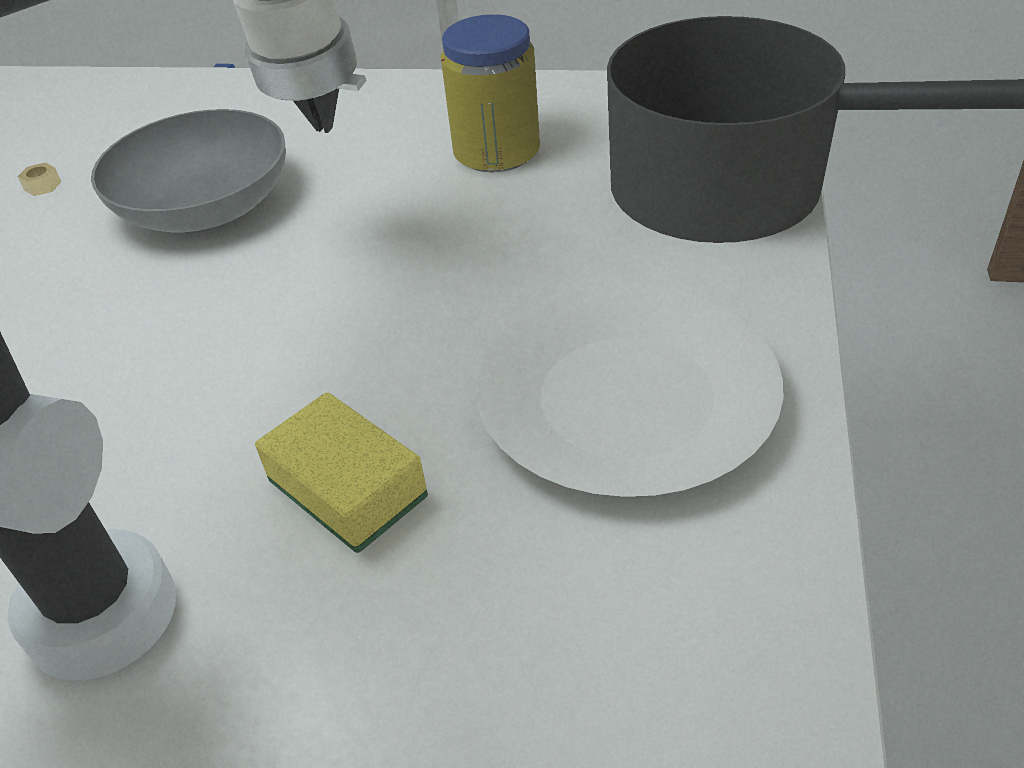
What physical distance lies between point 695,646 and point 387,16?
286.0 centimetres

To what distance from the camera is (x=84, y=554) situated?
0.538m

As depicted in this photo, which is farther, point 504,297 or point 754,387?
point 504,297

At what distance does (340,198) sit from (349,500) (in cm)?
41.7

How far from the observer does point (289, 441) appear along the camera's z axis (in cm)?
64.8

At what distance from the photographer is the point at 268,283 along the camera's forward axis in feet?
2.768

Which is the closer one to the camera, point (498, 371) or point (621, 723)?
point (621, 723)

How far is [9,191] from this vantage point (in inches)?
38.94

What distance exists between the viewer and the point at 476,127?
90.9 centimetres

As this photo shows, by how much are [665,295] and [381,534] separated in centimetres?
29.6

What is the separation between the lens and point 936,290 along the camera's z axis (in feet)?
6.270

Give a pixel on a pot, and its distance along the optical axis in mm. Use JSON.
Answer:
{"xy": [744, 159], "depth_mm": 777}

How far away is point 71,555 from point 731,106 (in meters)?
0.722

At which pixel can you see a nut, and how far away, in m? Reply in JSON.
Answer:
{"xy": [39, 179], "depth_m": 0.969}

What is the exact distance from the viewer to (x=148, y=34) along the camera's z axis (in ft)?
10.133

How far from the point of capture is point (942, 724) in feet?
4.204

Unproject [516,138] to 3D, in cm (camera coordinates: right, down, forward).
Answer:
(0.4, -23.4, 92.1)

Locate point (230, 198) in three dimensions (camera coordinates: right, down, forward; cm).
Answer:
(-25.0, -16.5, 85.7)

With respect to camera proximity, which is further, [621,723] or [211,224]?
[211,224]
